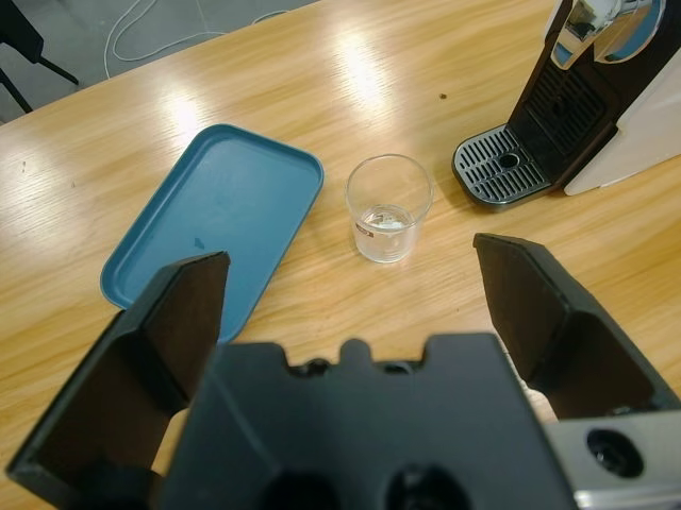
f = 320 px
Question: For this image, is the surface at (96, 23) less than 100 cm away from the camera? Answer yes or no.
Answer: No.

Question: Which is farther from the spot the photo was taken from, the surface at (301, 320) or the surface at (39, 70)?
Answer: The surface at (39, 70).

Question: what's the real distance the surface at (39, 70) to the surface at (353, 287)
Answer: 231.2 cm.

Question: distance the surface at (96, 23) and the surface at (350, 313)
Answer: 237.6 cm.

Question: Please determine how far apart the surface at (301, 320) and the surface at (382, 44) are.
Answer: 37.8 cm.

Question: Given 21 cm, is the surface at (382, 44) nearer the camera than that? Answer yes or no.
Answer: No.

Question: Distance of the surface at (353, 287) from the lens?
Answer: 31.9 cm.

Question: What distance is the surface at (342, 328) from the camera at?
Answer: 30.7 cm.

